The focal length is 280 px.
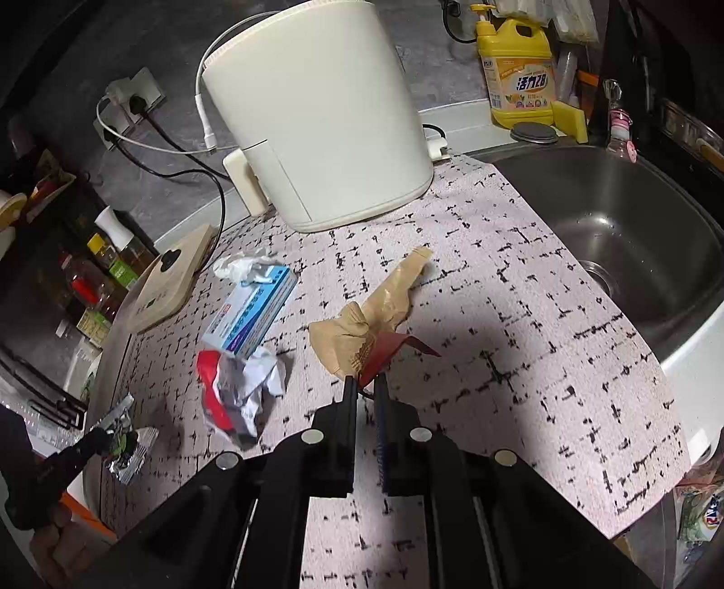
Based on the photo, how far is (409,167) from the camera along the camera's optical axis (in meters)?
0.26

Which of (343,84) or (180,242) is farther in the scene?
(180,242)

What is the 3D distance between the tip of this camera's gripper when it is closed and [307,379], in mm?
95

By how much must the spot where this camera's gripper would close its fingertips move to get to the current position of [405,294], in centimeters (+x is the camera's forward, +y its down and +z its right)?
(7.1, -4.8, 3.0)

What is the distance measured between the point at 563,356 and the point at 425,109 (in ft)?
1.53

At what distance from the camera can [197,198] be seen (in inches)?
18.23

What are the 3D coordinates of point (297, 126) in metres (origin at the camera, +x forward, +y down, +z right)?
(0.211, -0.169, -0.059)

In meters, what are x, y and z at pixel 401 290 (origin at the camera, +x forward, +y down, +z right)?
(0.201, -0.015, 0.029)

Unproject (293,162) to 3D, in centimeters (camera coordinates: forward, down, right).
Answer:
(24.3, -14.6, -6.8)

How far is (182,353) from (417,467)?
1.078 feet

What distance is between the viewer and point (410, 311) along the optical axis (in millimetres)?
216

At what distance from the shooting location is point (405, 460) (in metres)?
0.07

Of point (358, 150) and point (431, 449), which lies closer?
point (431, 449)

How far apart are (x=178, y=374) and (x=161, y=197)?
1.331ft

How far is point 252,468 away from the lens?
0.07m

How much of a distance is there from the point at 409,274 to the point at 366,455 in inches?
5.19

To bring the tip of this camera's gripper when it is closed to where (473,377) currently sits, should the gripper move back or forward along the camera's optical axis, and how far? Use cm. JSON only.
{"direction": "forward", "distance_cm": 3.8}

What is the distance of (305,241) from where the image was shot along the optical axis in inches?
13.02

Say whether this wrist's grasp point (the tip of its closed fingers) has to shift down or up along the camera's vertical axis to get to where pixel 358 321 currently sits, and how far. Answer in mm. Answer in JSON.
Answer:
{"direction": "up", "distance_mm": 30}

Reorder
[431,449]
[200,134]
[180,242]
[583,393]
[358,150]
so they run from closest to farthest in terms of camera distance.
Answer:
1. [431,449]
2. [583,393]
3. [358,150]
4. [200,134]
5. [180,242]

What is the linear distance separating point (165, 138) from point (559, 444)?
661mm

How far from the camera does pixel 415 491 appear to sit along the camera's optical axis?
6.4cm

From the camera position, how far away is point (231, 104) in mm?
190

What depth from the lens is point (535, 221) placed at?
222 mm

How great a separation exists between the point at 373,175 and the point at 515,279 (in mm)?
168

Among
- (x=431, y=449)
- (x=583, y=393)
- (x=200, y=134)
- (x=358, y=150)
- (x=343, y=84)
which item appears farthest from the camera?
(x=200, y=134)

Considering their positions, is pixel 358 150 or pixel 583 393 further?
pixel 358 150
